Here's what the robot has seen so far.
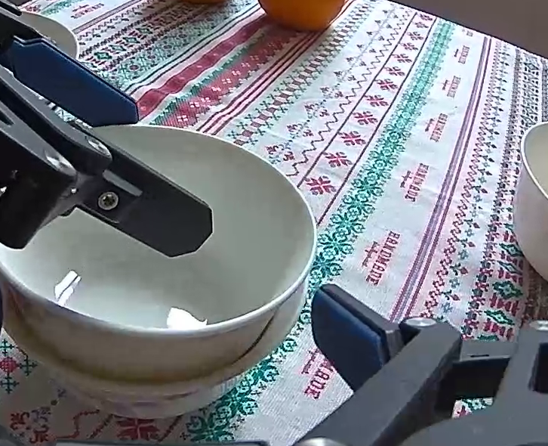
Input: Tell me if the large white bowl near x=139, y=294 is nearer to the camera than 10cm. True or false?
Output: false
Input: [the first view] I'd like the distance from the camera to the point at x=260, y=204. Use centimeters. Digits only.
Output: 18.4
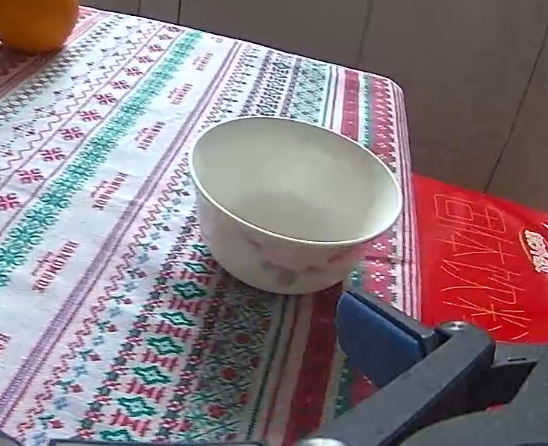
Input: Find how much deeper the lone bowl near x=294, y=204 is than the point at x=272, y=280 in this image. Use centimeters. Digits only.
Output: 6.3
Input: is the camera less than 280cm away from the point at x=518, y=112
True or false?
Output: true
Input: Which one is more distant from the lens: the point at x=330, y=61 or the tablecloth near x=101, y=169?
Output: point at x=330, y=61
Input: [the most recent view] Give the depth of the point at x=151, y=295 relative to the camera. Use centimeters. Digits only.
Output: 27.0
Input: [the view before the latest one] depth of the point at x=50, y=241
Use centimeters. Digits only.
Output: 16.7
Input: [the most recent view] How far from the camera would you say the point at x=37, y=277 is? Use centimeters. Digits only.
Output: 26.0
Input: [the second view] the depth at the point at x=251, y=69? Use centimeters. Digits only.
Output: 49.9
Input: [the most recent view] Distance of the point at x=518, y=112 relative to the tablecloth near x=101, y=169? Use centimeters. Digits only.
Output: 104.7
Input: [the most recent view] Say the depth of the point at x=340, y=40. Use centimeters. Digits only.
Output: 108.7
